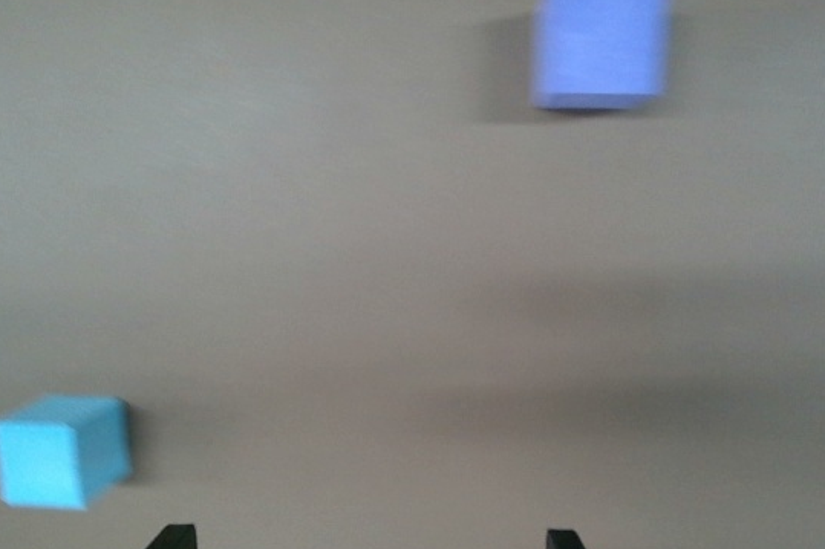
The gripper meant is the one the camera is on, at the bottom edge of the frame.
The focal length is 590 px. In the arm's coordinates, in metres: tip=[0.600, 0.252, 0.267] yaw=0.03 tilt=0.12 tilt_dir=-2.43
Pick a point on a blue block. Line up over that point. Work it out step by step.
Blue block: pixel (57, 448)
Where the gripper would land: (432, 335)
Offset right in the picture ≈ -0.259 m
Offset up in the picture ≈ -0.069 m
Picture right, in the arm's axes = (cos(yaw), sin(yaw)) = (cos(0.03), sin(0.03)) = (1.000, 0.030)
Picture up, in the arm's axes = (-sin(yaw), cos(yaw)) = (-0.030, 1.000)
Move = offset right × picture right + offset up × picture up = -0.259 × (1.000, 0.030) + (-0.069) × (-0.030, 1.000) = (-0.257, -0.077) m
New position = tip + move = (0.600, 0.252) + (-0.257, -0.077) = (0.343, 0.175) m
Distance to move = √((-0.257)² + (-0.077)²) = 0.268 m
Already lined up (within 0.02 m)? 0.268 ≥ 0.02, so no
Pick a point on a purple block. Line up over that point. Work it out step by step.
Purple block: pixel (602, 42)
Where the gripper would land: (432, 335)
Offset right in the picture ≈ 0.099 m
Offset up in the picture ≈ 0.179 m
Picture right, in the arm's axes = (cos(yaw), sin(yaw)) = (cos(0.03), sin(0.03)) = (1.000, 0.030)
Picture up, in the arm's axes = (-sin(yaw), cos(yaw)) = (-0.030, 1.000)
Move = offset right × picture right + offset up × picture up = 0.099 × (1.000, 0.030) + 0.179 × (-0.030, 1.000) = (0.094, 0.182) m
New position = tip + move = (0.600, 0.252) + (0.094, 0.182) = (0.694, 0.434) m
Distance to move = √(0.094² + 0.182²) = 0.205 m
Already lined up (within 0.02 m)? 0.205 ≥ 0.02, so no
